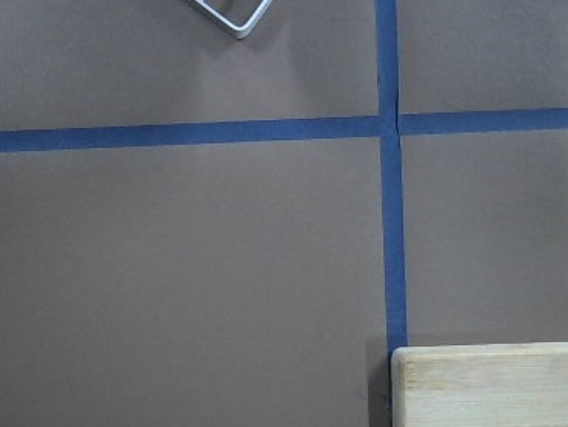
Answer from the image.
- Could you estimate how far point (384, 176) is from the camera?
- 13.6 in
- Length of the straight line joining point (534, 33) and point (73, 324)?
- 10.2 in
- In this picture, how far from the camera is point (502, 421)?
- 13.0 in
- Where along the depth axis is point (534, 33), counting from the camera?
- 13.9 in
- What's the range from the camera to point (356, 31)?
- 13.6 in
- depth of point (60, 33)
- 13.2 in
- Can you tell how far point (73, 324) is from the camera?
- 13.0 in
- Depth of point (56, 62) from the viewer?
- 13.1 in
